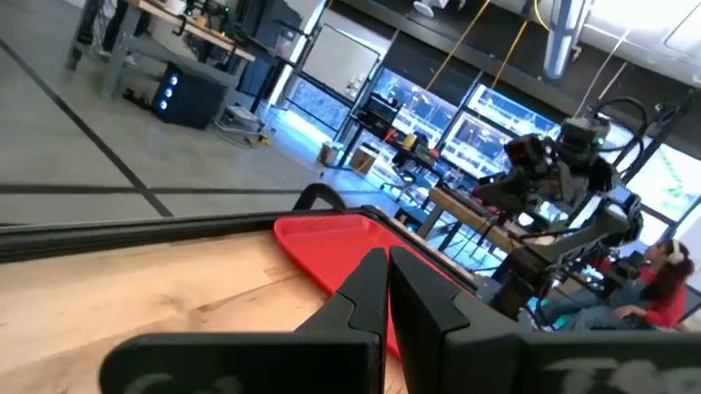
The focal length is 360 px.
Prompt: Okay, the spot at pixel x=83, y=331 versus the spot at pixel x=194, y=53: which one's closer to the camera?
Response: the spot at pixel x=83, y=331

Prompt: How far does the camera sit from the spot at pixel x=532, y=71?
Response: 375 centimeters

Prompt: From where this photo was taken, how far away is the spot at pixel x=480, y=316?
Response: 6 centimeters

Prompt: Would you say the spot at pixel x=355, y=65 lies more than 300 centimeters from where the camera is? (Y/N)
Response: Y

